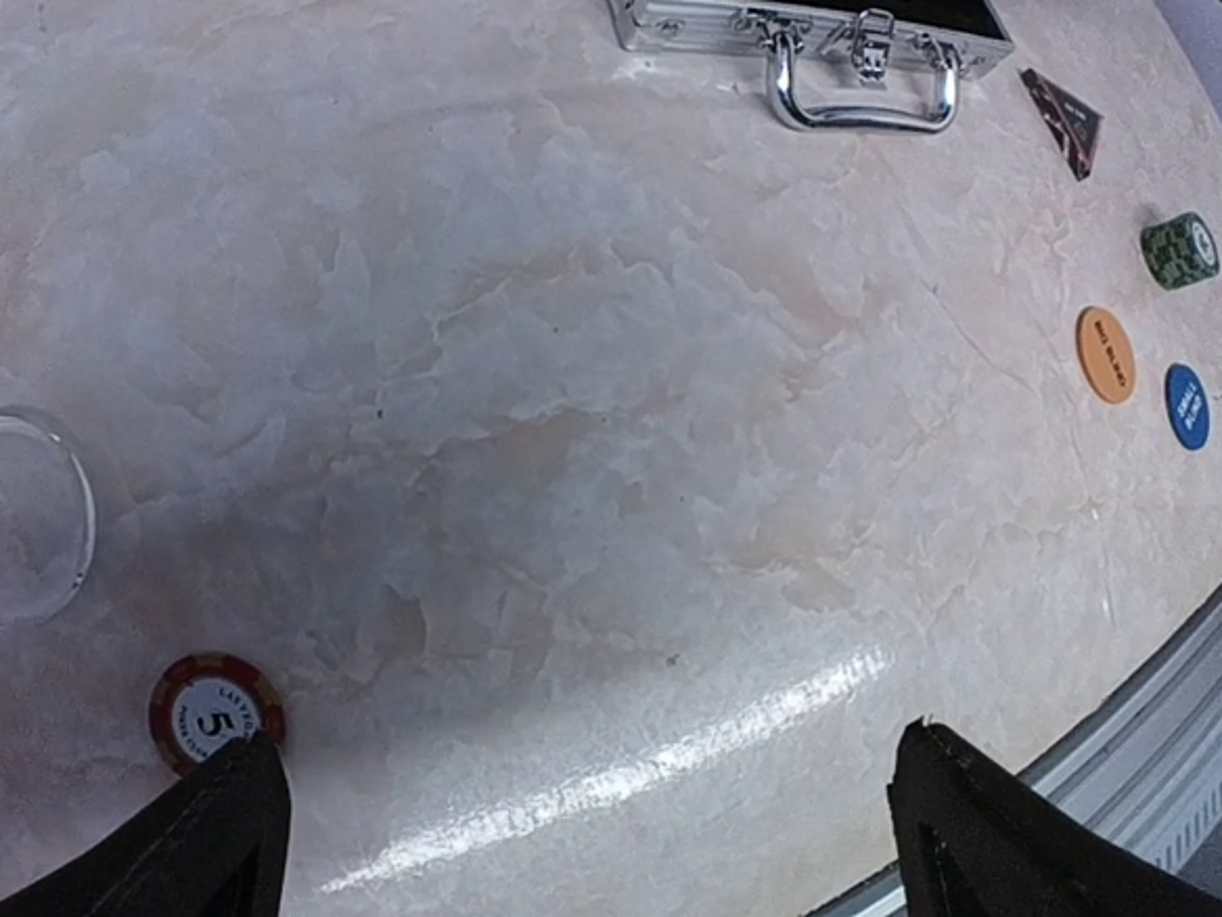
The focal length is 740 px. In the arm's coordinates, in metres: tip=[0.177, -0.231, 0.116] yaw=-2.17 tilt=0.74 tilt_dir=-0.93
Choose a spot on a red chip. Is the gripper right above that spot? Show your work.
Red chip: at (210, 702)
Where the gripper would land: (475, 687)
Offset right in the picture: about -0.075 m
Offset up in the picture: about -0.005 m
Picture right, in the arm's axes = (cos(yaw), sin(yaw)) = (cos(-2.17), sin(-2.17)) = (-0.564, -0.826)
Picture up, in the arm's axes = (-sin(yaw), cos(yaw)) = (0.826, -0.564)
Move = offset right * picture right + offset up * picture up = -0.075 * (-0.564, -0.826) + (-0.005) * (0.826, -0.564) = (0.038, 0.065) m
New position = tip + move = (0.177, -0.231) + (0.038, 0.065) = (0.215, -0.166) m
Length of the move = sqrt(0.038^2 + 0.065^2) = 0.075 m
Lined up (within 0.02 m)? 0.075 >= 0.02, so no
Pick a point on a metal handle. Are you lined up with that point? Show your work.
Metal handle: at (781, 42)
Where the gripper would land: (475, 687)
Offset right in the picture: about 0.109 m
Offset up in the picture: about 0.222 m
Picture right, in the arm's axes = (cos(yaw), sin(yaw)) = (cos(-2.17), sin(-2.17)) = (-0.564, -0.826)
Picture up, in the arm's axes = (-sin(yaw), cos(yaw)) = (0.826, -0.564)
Move = offset right * picture right + offset up * picture up = 0.109 * (-0.564, -0.826) + 0.222 * (0.826, -0.564) = (0.122, -0.215) m
New position = tip + move = (0.177, -0.231) + (0.122, -0.215) = (0.299, -0.446) m
Length of the move = sqrt(0.122^2 + (-0.215)^2) = 0.247 m
Lined up (within 0.02 m)? 0.247 >= 0.02, so no
